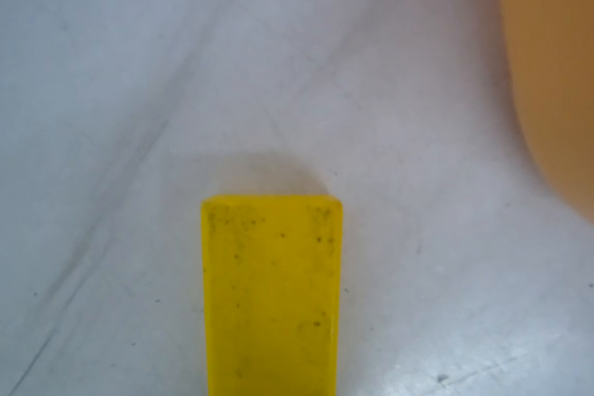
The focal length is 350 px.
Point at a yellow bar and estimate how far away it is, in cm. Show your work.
Position in the image: (271, 241)
Edge pixels: (207, 369), (335, 369)
Size in the image = 335 - 207 = 128 px
True size ~ 2.8 cm
Depth = focal length * true size / size in the image = 350 * 2.8 / 128 = 7.7 cm
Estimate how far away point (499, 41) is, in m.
0.073
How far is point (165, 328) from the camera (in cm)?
9.2
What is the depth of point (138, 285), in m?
0.089
